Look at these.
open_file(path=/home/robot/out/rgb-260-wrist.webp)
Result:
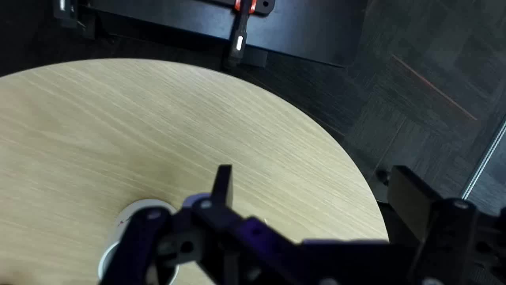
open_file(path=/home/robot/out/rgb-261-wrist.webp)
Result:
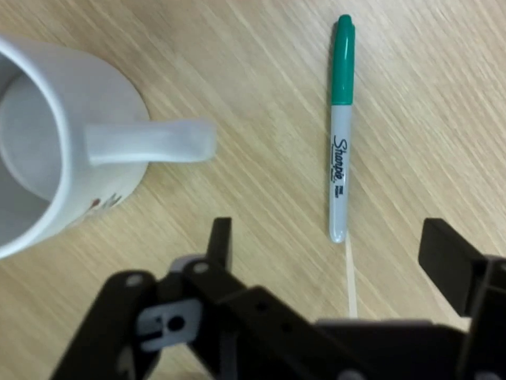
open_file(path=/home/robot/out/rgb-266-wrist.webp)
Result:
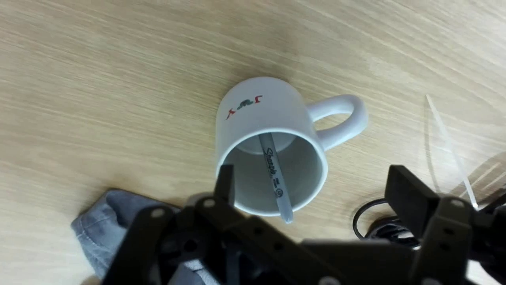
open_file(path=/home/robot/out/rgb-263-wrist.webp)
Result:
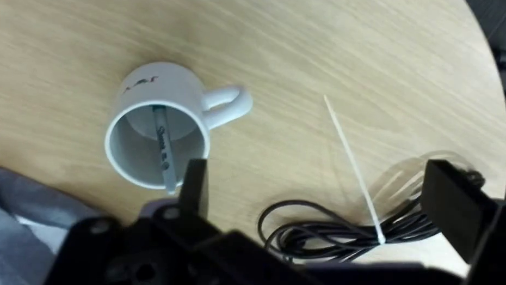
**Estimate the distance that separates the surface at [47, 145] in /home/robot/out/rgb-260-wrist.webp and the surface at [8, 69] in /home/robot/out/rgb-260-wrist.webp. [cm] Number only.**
92.4

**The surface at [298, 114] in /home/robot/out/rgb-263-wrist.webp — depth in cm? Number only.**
46.8

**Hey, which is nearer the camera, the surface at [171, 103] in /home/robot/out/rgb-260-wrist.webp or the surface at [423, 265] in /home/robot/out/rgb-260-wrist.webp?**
surface at [423, 265] in /home/robot/out/rgb-260-wrist.webp

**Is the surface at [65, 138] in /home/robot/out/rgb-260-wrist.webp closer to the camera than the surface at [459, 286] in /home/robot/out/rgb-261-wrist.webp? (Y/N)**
N.

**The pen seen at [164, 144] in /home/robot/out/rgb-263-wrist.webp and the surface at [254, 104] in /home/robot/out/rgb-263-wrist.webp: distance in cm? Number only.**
12.8

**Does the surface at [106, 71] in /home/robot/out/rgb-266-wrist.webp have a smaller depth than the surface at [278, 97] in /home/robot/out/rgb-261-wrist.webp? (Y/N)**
N.

